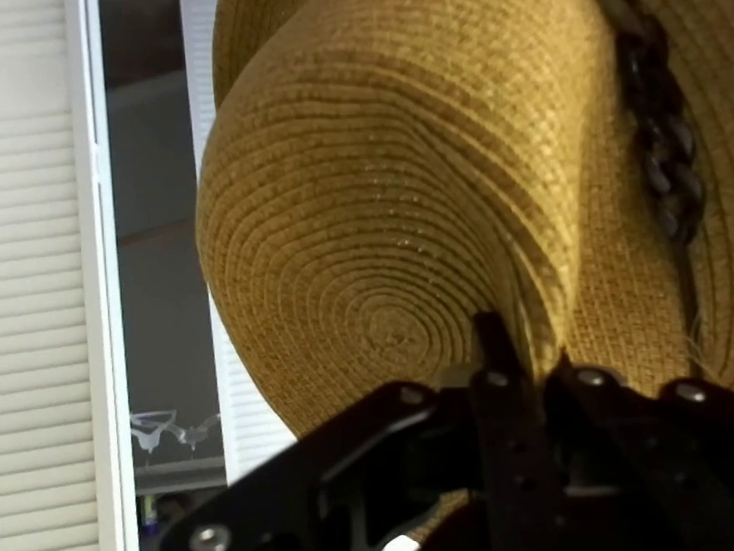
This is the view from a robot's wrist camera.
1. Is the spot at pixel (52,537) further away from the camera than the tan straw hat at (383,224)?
Yes.
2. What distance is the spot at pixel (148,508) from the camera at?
Roughly 215 cm.
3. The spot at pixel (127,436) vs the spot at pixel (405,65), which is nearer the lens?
The spot at pixel (405,65).
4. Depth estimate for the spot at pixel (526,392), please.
Roughly 12 cm.
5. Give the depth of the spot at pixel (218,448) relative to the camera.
Roughly 217 cm.
